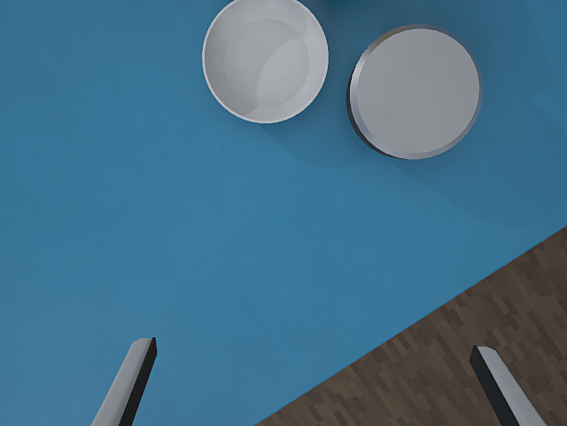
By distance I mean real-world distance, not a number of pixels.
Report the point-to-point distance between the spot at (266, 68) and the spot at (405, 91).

0.10 m

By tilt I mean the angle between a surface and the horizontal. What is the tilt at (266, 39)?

0 deg

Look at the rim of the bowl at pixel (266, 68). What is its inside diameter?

0.08 m

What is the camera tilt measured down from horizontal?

82 deg

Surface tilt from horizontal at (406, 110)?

0 deg

